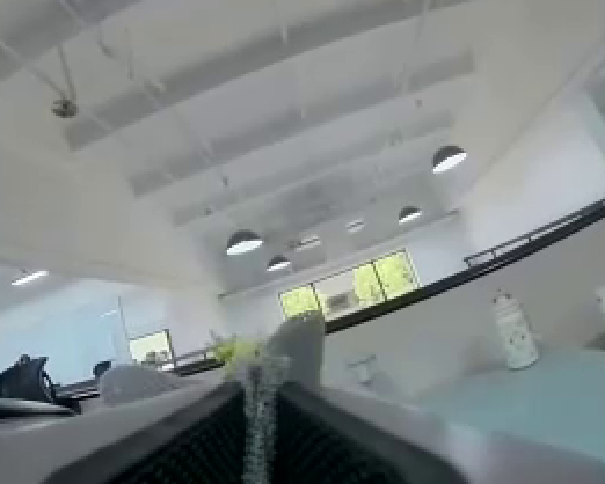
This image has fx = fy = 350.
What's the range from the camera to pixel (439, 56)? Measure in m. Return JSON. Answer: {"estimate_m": 4.35}
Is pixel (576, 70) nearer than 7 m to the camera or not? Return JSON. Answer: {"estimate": true}
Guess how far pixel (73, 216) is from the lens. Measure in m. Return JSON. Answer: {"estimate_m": 3.46}
